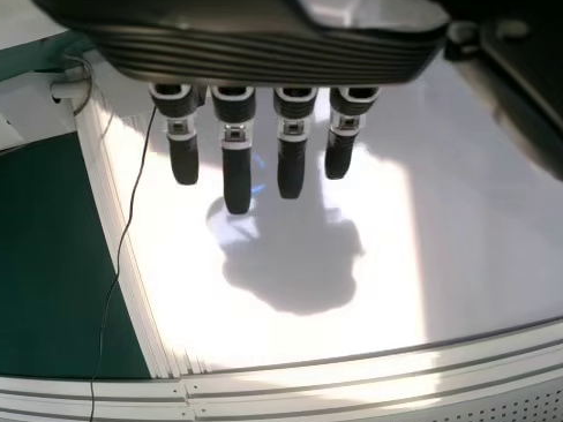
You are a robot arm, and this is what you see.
Straight-line distance, the surface at (2, 181) to the surface at (133, 286): 27.3 centimetres.
The surface at (184, 211) has a depth from the camera of 61.7 centimetres.
As far as I can tell, the surface at (481, 110) is 55.7 centimetres from the camera.
The direct distance between the surface at (368, 211) and the surface at (481, 110) works out to 20.6 centimetres.
The Euclidean distance from the surface at (184, 211) to the surface at (380, 413) measures 44.4 centimetres.
The distance from the camera to the surface at (368, 211) comes out to 60.2 centimetres.
